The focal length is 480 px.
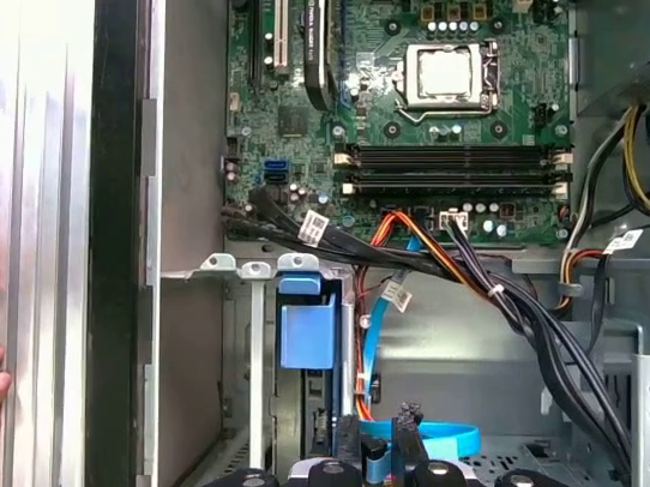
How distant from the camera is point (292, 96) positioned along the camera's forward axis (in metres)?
0.346

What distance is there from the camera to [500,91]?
1.081 feet

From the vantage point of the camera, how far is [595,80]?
30.6cm

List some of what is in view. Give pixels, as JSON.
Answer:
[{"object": "blue cable", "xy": [445, 440]}]

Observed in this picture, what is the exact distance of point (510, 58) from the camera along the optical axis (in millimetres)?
330

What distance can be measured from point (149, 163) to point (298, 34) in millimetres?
199

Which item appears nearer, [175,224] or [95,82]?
[95,82]

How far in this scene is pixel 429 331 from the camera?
34.7 centimetres

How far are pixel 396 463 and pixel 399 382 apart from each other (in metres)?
0.219

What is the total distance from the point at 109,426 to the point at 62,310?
0.746 ft

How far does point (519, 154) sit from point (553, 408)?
167 millimetres

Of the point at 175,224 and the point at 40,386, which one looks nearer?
the point at 175,224

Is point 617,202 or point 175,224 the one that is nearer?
point 175,224

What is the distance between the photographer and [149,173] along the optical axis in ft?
0.640

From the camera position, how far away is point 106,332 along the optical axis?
0.189m

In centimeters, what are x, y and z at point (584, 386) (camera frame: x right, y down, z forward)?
(14.6, 8.0, 25.7)

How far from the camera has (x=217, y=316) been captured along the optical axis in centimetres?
34.6

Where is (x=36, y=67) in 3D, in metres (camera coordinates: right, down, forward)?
(-0.230, -0.140, 0.388)
